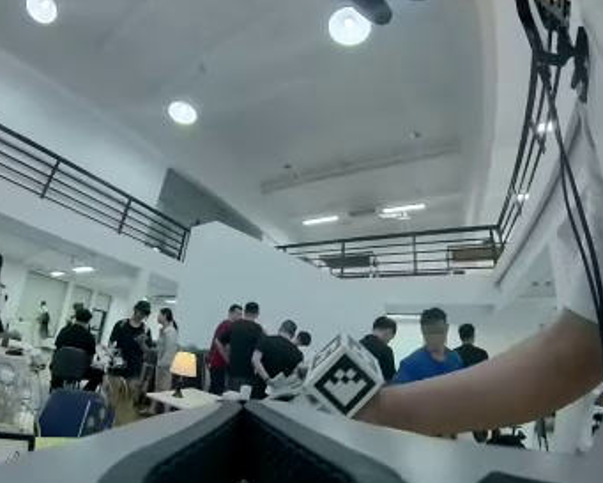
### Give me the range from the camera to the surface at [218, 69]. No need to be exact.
14 ft

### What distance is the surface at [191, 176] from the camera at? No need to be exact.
19 ft

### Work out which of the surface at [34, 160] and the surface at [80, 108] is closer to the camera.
the surface at [34, 160]

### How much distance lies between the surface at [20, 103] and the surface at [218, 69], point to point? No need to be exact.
11 ft

